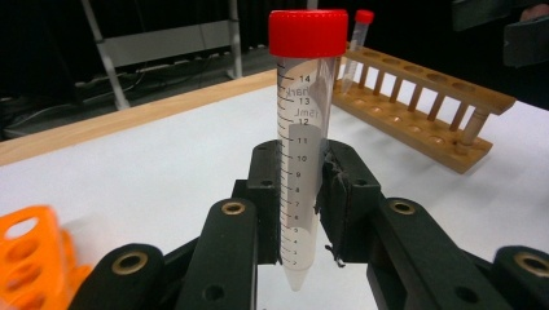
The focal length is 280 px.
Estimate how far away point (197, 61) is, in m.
2.206
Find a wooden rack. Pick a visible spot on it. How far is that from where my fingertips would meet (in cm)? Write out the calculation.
Where the fingertips would meet: pixel (298, 174), depth ≈ 11.4 cm
Wooden rack: pixel (452, 145), depth ≈ 33.4 cm
Ahead = object depth - fingertip depth = 33.4 - 11.4 = 22.0 cm
Right of the fingertips ≈ 20.3 cm
Down from the fingertips ≈ -2.0 cm
Straight-line distance = √(ahead² + right² + down²) = √(22.0² + 20.3² + (-2.0)²) = 30.0 cm
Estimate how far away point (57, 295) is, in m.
0.161
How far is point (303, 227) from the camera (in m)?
0.098
